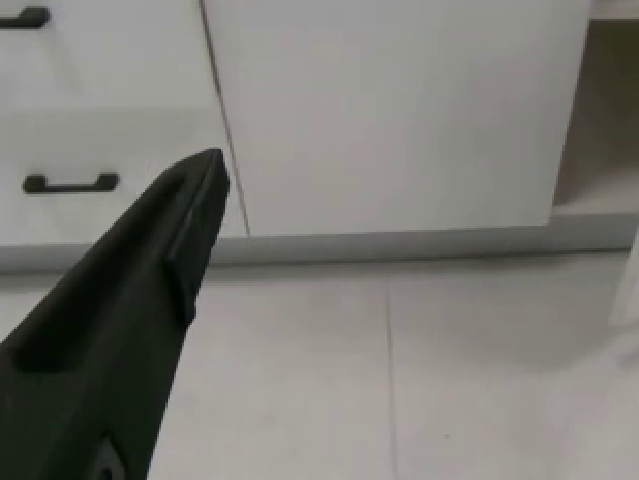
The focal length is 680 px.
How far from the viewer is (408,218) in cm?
85.3

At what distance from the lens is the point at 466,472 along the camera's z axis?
75.3 cm

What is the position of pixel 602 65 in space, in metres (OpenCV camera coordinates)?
(0.459, -0.284, 1.035)

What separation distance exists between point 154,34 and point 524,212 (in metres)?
0.473

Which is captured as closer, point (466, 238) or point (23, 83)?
point (23, 83)

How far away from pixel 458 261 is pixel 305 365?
261 mm

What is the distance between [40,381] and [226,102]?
69.5 centimetres

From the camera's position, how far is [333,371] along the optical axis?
0.861 metres

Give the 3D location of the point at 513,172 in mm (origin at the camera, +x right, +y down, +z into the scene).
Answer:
(236, -81, 798)

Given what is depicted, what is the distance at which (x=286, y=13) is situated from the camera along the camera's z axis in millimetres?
677

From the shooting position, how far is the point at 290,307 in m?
0.931

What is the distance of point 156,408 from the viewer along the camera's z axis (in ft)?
0.340

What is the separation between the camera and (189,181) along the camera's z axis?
121 mm

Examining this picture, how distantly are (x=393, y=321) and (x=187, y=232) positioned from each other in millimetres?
802

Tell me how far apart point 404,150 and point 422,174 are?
4.5 centimetres

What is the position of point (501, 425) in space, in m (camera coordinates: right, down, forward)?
(0.215, 0.219, 0.787)

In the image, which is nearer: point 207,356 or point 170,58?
point 170,58

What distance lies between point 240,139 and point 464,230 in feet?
1.100

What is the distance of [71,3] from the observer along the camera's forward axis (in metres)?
0.678

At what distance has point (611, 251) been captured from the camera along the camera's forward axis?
94.8 centimetres

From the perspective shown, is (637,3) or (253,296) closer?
(637,3)
